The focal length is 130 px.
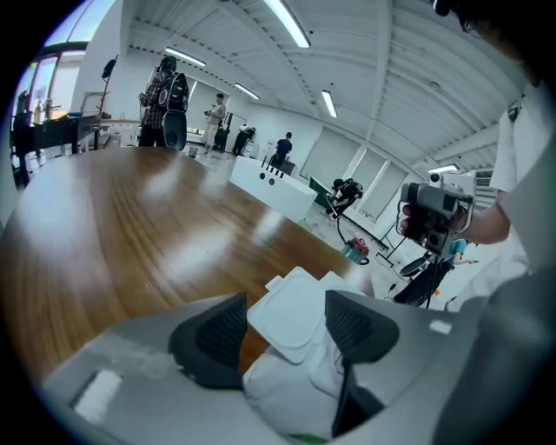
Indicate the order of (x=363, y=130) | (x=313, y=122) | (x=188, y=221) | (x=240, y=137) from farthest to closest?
(x=240, y=137) > (x=313, y=122) > (x=363, y=130) > (x=188, y=221)

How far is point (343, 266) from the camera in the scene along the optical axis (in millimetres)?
298

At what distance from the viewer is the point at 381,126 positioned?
8.156 ft

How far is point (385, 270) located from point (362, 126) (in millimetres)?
4028

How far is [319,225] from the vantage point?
8.817 feet

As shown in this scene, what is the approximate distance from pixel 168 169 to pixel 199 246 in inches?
12.77

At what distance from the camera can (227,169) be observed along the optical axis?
3.02 meters

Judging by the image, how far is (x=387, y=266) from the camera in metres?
2.59

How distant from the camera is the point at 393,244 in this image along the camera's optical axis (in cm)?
320.9

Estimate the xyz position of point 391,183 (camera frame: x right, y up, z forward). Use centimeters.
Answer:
(358.2, 139.6, 349.2)

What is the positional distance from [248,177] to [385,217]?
14.090 ft

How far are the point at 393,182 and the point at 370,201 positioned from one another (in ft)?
3.38

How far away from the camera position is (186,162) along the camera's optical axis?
39.0 centimetres

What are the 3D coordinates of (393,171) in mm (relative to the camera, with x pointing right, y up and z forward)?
(3615, 1786, 3368)

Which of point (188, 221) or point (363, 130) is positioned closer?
point (188, 221)

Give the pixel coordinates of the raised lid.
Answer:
(291, 314)

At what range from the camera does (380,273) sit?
2.13m

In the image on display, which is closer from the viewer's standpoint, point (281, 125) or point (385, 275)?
point (385, 275)
